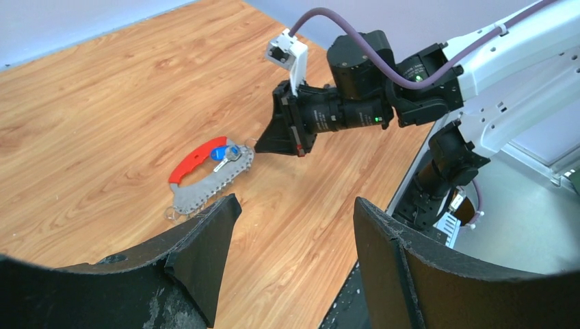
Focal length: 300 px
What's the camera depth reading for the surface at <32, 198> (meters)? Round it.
0.42 meters
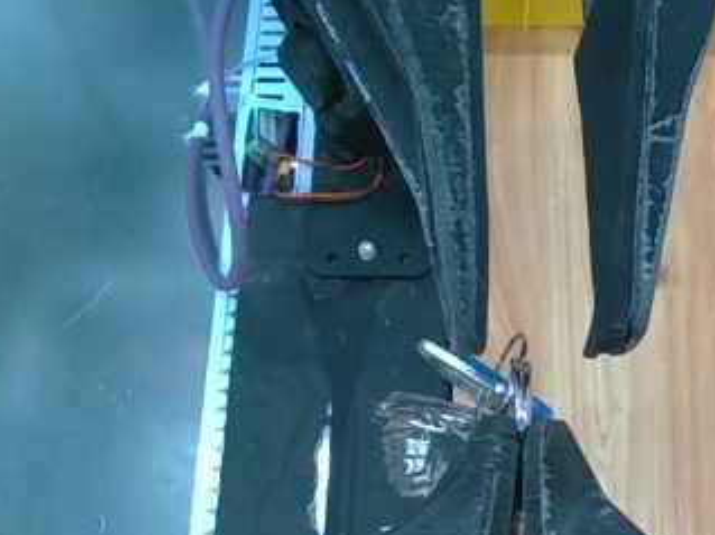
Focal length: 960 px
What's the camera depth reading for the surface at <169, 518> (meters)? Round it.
0.50 meters
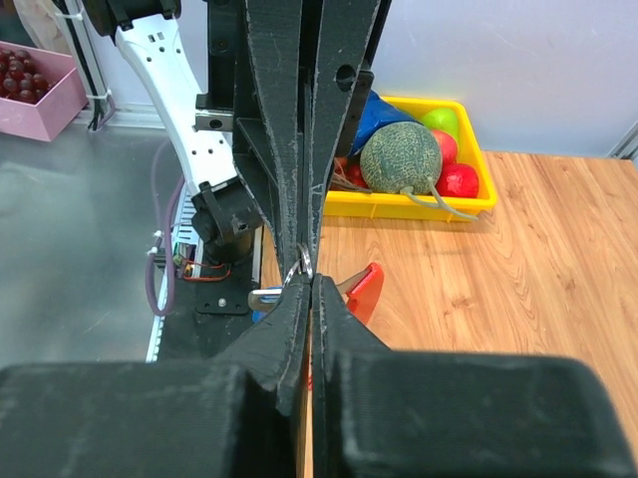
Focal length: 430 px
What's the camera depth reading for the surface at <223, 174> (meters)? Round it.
0.49 meters
